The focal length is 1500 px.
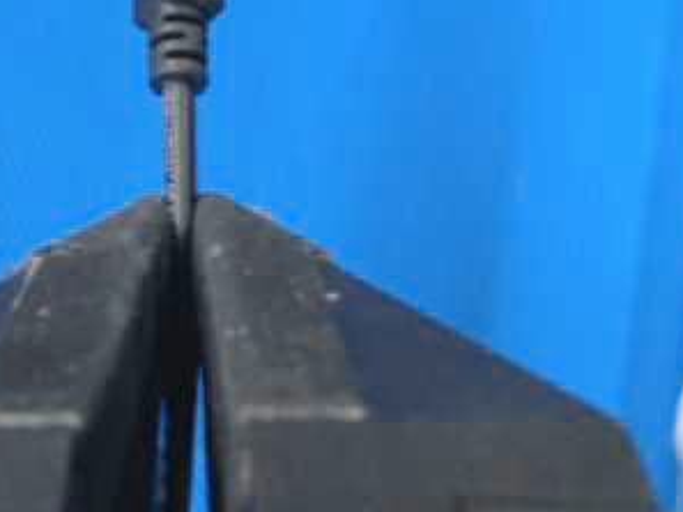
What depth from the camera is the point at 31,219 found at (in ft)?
0.739

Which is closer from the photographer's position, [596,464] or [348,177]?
[596,464]

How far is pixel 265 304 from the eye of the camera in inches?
4.36

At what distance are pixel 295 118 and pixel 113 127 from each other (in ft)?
0.095

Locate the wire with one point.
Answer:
[178,106]

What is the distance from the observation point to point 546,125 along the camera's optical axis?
24.4 cm

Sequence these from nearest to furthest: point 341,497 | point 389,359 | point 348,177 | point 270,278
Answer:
point 341,497, point 389,359, point 270,278, point 348,177

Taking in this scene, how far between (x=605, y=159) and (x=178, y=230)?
0.356ft

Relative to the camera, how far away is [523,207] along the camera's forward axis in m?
0.238

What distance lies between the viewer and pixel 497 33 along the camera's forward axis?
0.249 meters

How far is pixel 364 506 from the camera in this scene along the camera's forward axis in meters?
0.075

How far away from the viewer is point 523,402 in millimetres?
87

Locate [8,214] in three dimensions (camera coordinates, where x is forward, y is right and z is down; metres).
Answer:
(0.225, -0.051, -0.006)

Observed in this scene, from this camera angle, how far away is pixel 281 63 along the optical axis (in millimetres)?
242

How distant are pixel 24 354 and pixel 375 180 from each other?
0.470ft

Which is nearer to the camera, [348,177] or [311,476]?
[311,476]

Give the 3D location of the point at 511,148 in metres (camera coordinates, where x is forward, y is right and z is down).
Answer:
(0.242, 0.027, -0.017)
